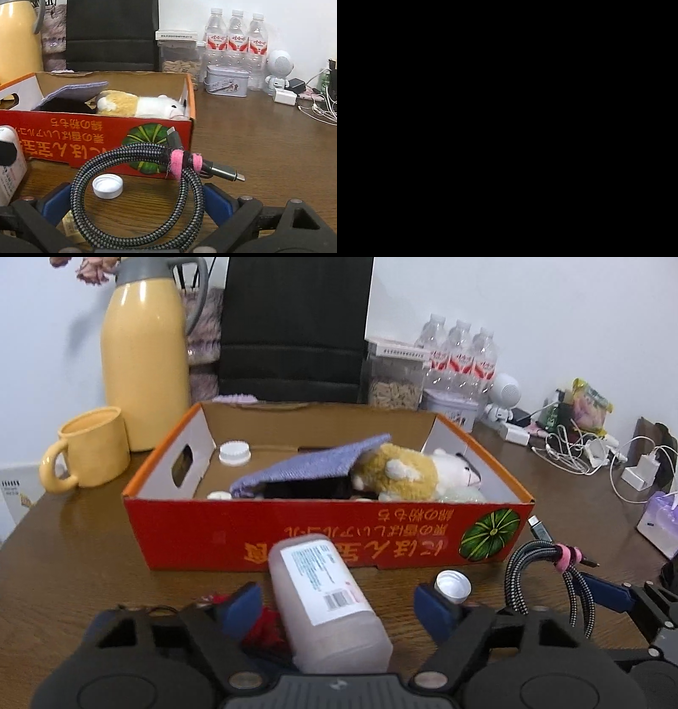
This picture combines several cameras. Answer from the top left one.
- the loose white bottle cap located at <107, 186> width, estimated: 0.03 meters
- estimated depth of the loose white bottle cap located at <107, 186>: 0.22 meters
